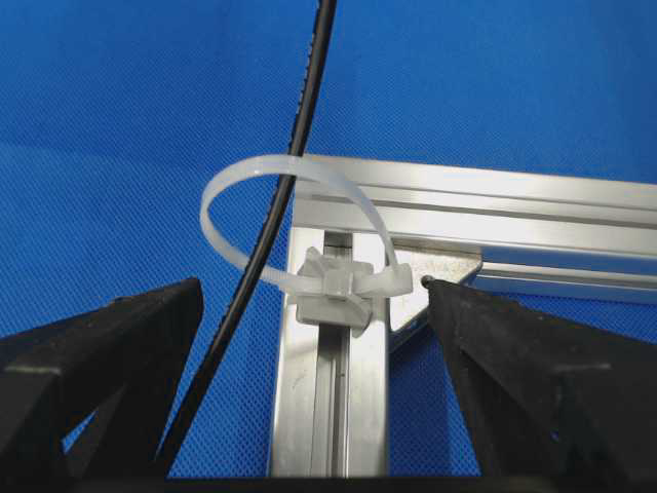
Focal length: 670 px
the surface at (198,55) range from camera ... 27.0 cm.
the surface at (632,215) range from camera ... 20.3 cm.
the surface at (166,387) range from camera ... 13.1 cm.
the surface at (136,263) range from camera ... 21.7 cm.
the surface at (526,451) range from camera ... 11.8 cm.
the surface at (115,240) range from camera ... 22.1 cm.
